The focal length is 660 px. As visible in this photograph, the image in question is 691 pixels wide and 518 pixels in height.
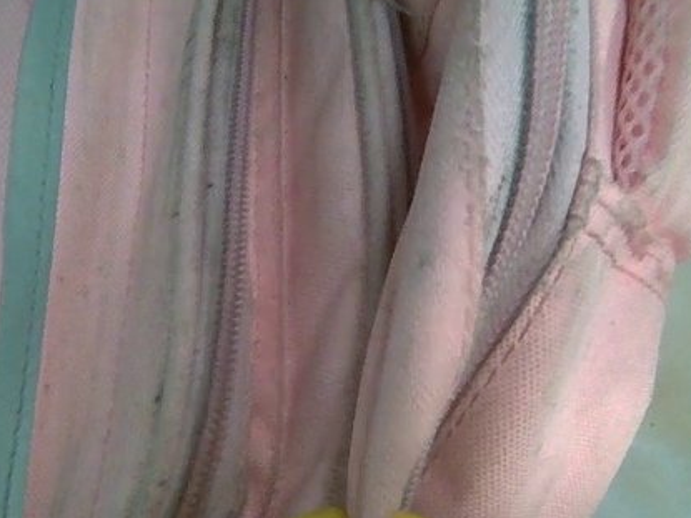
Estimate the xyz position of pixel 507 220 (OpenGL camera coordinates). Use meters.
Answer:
(0.025, 0.006, -0.100)

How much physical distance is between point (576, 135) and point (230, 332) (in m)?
0.080

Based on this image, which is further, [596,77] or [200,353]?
[200,353]

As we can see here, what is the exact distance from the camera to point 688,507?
159 mm

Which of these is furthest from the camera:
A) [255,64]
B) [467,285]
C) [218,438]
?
[255,64]

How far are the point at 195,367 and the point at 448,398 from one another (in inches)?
2.58

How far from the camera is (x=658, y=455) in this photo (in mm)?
166

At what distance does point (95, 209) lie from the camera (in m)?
0.168

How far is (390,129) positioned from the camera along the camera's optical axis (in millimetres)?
133

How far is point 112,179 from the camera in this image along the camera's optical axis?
0.168m

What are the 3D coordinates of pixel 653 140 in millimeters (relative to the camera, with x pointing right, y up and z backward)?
(50, 19, -107)

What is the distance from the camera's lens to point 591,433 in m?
0.107

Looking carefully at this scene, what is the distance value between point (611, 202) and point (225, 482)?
0.310ft

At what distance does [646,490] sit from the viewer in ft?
0.537

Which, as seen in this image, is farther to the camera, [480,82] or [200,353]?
[200,353]

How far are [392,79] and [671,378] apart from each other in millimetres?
110

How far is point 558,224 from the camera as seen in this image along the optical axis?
0.103 meters

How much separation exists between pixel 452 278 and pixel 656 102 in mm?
47

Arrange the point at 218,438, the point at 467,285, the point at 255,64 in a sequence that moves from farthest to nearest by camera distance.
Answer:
the point at 255,64 → the point at 218,438 → the point at 467,285

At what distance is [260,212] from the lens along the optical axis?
0.150 m

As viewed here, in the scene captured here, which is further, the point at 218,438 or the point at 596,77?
the point at 218,438

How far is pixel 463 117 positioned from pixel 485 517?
61mm

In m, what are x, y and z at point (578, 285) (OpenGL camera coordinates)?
(0.037, -0.004, -0.104)
